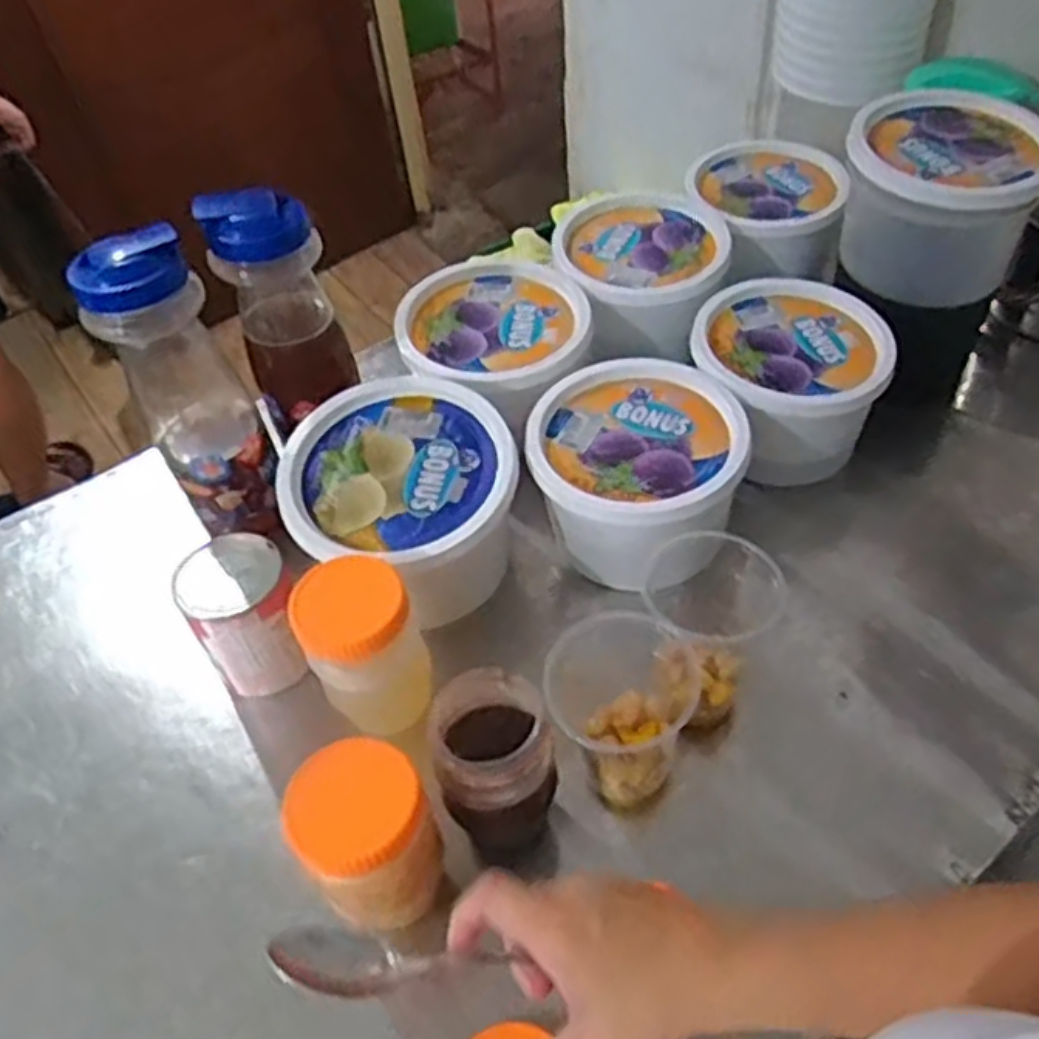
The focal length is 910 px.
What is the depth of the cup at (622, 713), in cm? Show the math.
Opposite edges: (620, 610), (620, 813)
True size ≈ 13.2 cm
Size in the image = 813 - 610 = 203 px
Distance = focal length × true size / size in the image = 910 × 13.2 / 203 = 59.2 cm
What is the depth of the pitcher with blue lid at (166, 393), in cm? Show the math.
Opposite edges: (114, 234), (265, 535)
True size ≈ 25.8 cm
Size in the image = √((265 - 114)² + (535 - 234)²) = 337 px
Distance = focal length × true size / size in the image = 910 × 25.8 / 337 = 69.7 cm
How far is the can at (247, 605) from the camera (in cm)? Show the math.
Opposite edges: (205, 543), (291, 688)
True size ≈ 12.1 cm
Size in the image = √((291 - 205)² + (688 - 543)²) = 169 px
Distance = focal length × true size / size in the image = 910 × 12.1 / 169 = 65.2 cm
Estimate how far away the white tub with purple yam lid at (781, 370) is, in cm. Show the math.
Opposite edges: (793, 278), (793, 487)
True size ≈ 18.9 cm
Size in the image = 487 - 278 = 209 px
Distance = focal length × true size / size in the image = 910 × 18.9 / 209 = 82.3 cm
